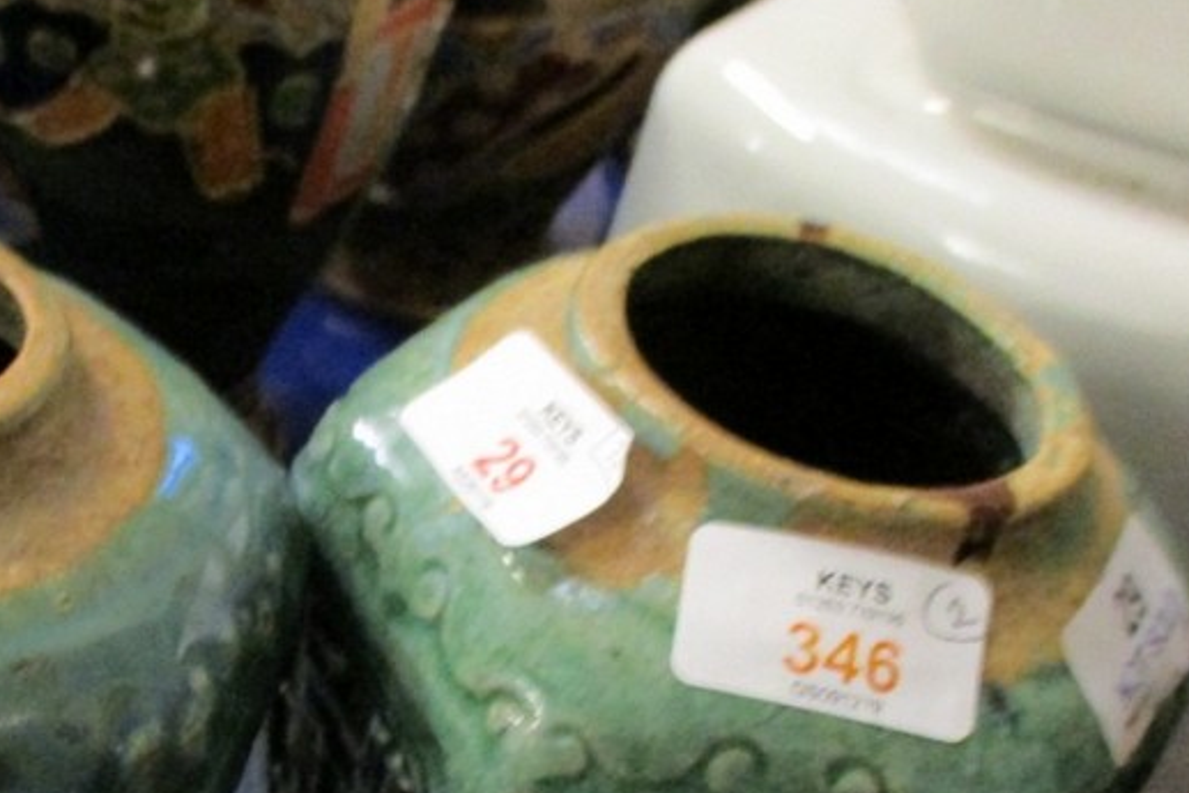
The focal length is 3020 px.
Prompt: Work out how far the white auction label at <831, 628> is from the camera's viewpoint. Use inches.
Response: It's 14.6 in away.

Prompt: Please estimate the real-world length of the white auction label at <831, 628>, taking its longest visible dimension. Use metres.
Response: 0.038 m, roughly.

